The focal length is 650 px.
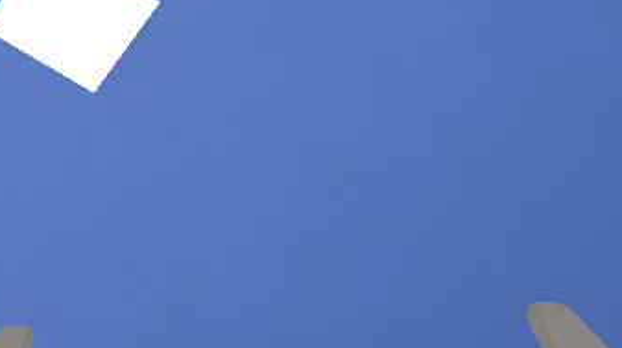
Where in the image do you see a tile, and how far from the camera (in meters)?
(71, 10), 0.350 meters

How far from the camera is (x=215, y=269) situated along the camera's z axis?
48.7 centimetres

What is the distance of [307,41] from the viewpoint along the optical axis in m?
0.39

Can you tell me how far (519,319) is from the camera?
0.57m

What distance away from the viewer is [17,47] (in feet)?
1.17

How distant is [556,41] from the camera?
0.42 m

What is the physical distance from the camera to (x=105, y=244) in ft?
1.50

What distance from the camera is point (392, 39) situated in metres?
0.40

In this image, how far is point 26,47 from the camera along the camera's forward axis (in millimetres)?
358
